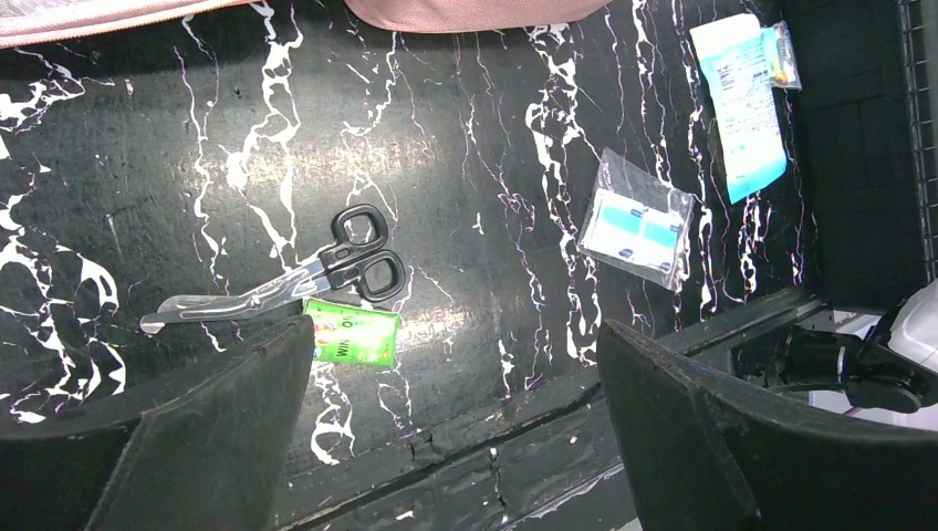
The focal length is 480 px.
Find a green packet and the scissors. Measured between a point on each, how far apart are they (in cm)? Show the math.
Green packet: pixel (356, 332), depth: about 28.2 cm
Scissors: pixel (333, 270), depth: about 29.2 cm
Offset in the image plane: about 4.0 cm
Depth offset = 29.2 - 28.2 = 1.0 cm
Straight-line distance = sqrt(offset in the image plane^2 + depth offset^2) = sqrt(4.0^2 + 1.0^2) = 4.1 cm
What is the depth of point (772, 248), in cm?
52.9
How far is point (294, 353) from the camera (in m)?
0.134
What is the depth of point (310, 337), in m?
0.150
